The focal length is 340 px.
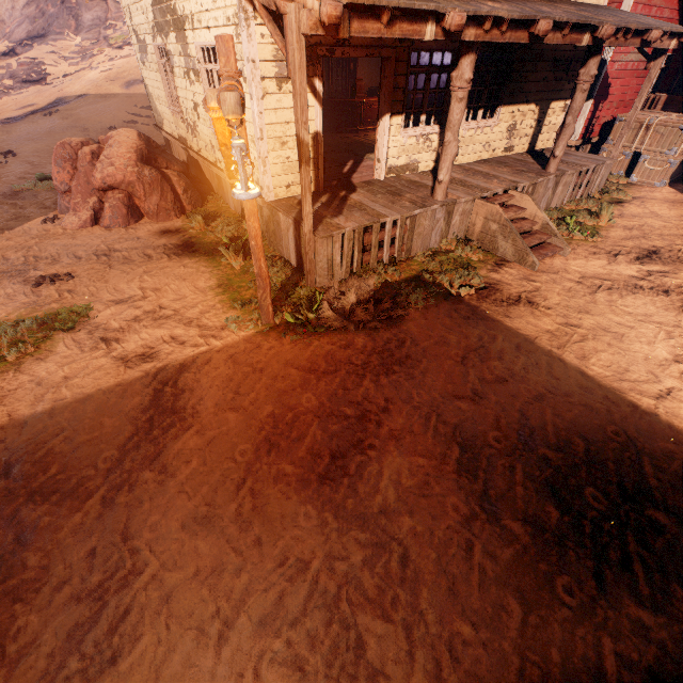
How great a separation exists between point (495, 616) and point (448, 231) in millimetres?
6707

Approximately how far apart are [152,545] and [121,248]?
21.5 feet

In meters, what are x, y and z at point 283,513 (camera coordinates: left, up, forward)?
(0.54, -1.61, 3.20)

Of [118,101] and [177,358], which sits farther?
[118,101]

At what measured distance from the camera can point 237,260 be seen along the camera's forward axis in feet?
22.3

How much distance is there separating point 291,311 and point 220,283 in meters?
1.66

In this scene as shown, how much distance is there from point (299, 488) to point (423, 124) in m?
8.18

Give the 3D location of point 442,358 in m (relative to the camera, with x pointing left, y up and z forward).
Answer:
(-1.43, -0.23, 4.84)

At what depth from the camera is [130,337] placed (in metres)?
5.09

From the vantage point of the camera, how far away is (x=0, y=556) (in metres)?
2.89

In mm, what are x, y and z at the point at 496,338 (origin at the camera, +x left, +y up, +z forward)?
(-2355, 40, 5180)

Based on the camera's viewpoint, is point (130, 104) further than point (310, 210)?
Yes

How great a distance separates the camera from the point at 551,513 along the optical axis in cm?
322

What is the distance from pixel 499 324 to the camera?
17.8ft

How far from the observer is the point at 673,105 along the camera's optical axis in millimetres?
12188

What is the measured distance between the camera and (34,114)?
54.5 feet

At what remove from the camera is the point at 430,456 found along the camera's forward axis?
144 inches

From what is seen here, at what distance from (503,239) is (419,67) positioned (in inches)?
154

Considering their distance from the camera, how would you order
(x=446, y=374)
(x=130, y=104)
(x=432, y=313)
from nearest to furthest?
(x=446, y=374)
(x=432, y=313)
(x=130, y=104)

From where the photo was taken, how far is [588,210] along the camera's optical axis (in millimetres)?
9352

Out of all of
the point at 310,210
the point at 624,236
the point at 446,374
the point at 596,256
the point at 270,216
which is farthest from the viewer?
the point at 624,236

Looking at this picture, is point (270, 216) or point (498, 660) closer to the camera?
point (498, 660)

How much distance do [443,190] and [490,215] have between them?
1.19m
